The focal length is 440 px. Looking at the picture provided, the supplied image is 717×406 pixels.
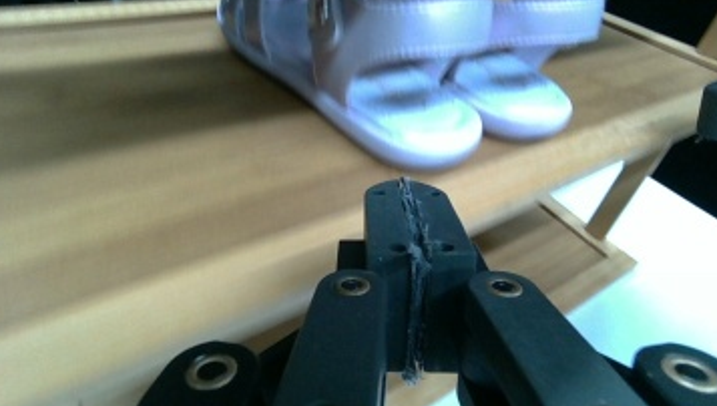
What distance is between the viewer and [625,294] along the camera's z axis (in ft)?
1.263

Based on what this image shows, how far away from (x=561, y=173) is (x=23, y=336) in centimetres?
18.5

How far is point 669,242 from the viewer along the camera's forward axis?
44.5cm

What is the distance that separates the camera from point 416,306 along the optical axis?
79 mm

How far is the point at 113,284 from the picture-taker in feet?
0.388

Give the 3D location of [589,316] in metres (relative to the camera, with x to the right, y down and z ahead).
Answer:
(0.193, 0.095, 0.361)

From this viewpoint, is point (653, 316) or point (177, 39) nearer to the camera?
point (177, 39)

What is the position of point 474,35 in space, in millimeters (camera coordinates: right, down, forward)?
(42, -60, 155)

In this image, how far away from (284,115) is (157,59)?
7.7 cm

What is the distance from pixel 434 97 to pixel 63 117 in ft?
0.492

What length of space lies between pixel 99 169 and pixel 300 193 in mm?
70

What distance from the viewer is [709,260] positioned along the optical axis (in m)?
0.432

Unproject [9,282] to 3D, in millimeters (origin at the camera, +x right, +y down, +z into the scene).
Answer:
(-92, 21, 115)

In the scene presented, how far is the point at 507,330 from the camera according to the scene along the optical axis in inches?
2.39

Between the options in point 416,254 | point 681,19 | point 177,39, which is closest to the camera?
point 416,254

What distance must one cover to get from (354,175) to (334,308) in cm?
10.2

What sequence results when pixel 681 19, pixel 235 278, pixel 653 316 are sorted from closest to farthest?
pixel 235 278, pixel 653 316, pixel 681 19

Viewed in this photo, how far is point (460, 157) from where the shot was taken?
6.76 inches

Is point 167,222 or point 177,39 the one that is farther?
point 177,39

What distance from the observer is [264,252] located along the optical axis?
13.2 centimetres

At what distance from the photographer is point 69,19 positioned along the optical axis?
230 millimetres

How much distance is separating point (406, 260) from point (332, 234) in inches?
2.53

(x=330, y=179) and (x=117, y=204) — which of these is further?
(x=330, y=179)
